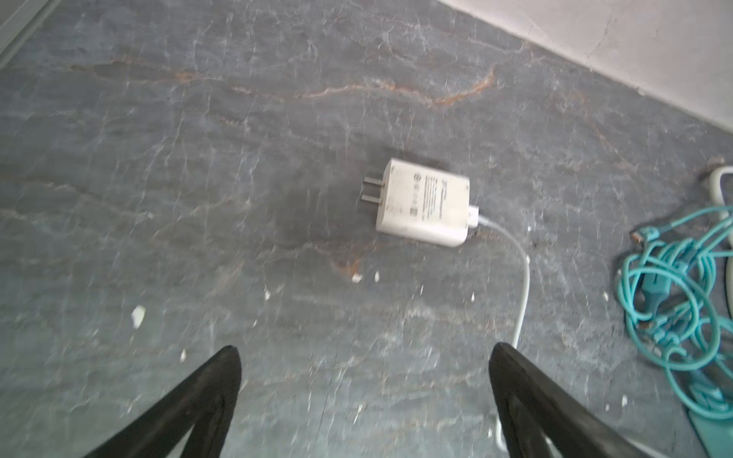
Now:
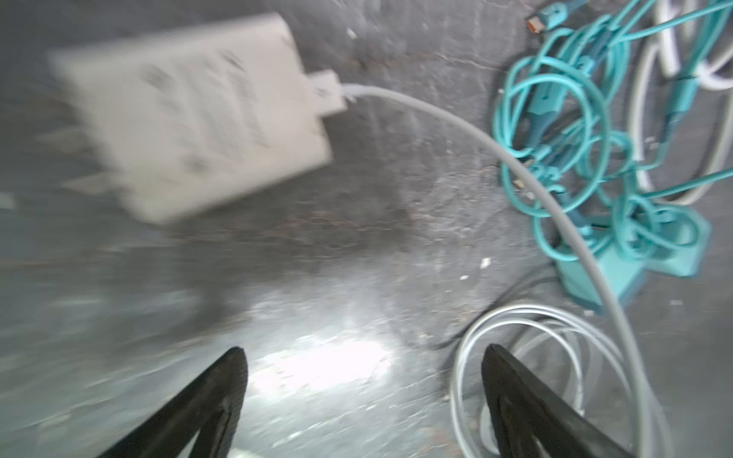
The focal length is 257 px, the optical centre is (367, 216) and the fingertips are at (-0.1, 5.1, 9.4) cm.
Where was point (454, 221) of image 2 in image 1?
[595, 356]
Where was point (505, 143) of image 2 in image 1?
[629, 306]
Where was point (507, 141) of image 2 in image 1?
[630, 305]
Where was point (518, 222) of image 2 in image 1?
[648, 373]
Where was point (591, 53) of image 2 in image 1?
[685, 260]
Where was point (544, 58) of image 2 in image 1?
[649, 257]
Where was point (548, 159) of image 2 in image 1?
[666, 326]
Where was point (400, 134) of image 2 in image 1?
[556, 286]
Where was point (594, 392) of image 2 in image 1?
out of view
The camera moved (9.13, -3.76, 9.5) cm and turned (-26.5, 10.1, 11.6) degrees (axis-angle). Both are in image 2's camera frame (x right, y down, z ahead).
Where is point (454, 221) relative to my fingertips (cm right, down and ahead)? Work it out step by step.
Match in image 1: (595, 356)
Lens distortion: small
With the camera's turn undone = (595, 356) rotated by (26.5, -10.1, -11.6) degrees = (518, 184)
Parallax in x = 518 - 454 = 64 px
Pixels from centre = 518 - 367 = 151 px
Depth = (focal length × move right - pixels from centre × move ahead) / parallax = (257 × 9.13 - 151 × 9.5) / 64 = (2346.41 - 1434.5) / 64 = 911.91 / 64 = 14.2 cm
Right of the camera = (x - centre x) × depth / focal length = (454 - 367) × 14.2 / 257 = 4.8 cm
Down from the camera = (y - centre y) × depth / focal length = (221 - 216) × 14.2 / 257 = 0.3 cm
Offset = (right, down, depth) - fingertips = (4.8, 0.3, 14.2) - (-0.1, 5.1, 9.4) = (4.9, -4.8, 4.8) cm
Between the fingers? no
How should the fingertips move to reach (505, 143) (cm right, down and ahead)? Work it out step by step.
Match in image 1: (629, 306)
Lens distortion: small
With the camera's turn undone = (629, 306) rotated by (26.5, -10.1, -11.6) degrees = (549, 138)
Parallax in x = 549 - 505 = 44 px
Pixels from centre = 549 - 367 = 182 px
Depth = (focal length × move right - pixels from centre × move ahead) / parallax = (257 × 9.13 - 182 × 9.5) / 44 = (2346.41 - 1729) / 44 = 617.41 / 44 = 14.0 cm
Right of the camera ≈ 7.5 cm
Down from the camera ≈ -3.7 cm
Offset = (right, down, depth) - fingertips = (7.5, -3.7, 14.0) - (-0.1, 5.1, 9.4) = (7.6, -8.8, 4.6) cm
Between the fingers? no
